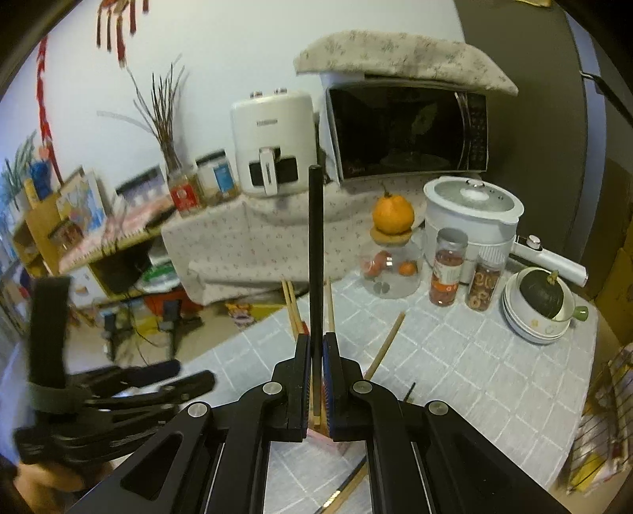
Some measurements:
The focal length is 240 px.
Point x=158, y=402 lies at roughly eleven centimetres from the camera.
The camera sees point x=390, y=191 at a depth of sixty-two centimetres.
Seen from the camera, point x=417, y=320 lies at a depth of forty-two centimetres.
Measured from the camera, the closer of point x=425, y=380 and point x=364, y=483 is point x=364, y=483.
